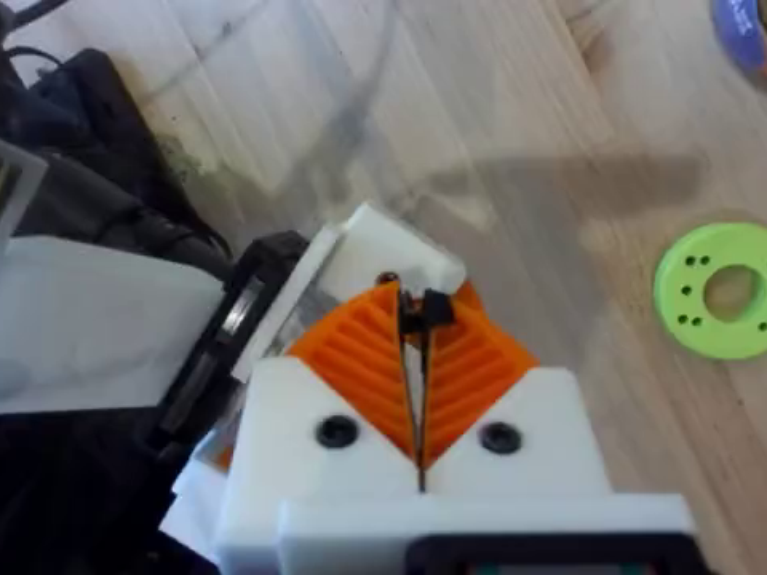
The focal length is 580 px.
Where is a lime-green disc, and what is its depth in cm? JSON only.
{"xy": [721, 246], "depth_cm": 36.4}
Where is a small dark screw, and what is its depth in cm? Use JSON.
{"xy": [337, 432], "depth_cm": 13.7}
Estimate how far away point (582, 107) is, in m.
0.38
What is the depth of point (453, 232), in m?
0.41
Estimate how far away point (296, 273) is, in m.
0.23
